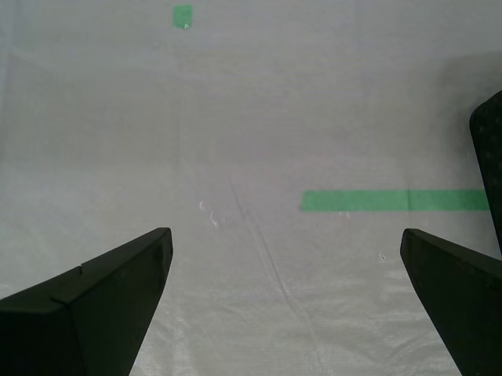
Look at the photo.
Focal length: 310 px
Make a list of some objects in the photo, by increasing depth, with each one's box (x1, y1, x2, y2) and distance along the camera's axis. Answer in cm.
1. green tape strip: [301, 190, 489, 212], 26.9 cm
2. green tape strip: [173, 5, 193, 30], 30.4 cm

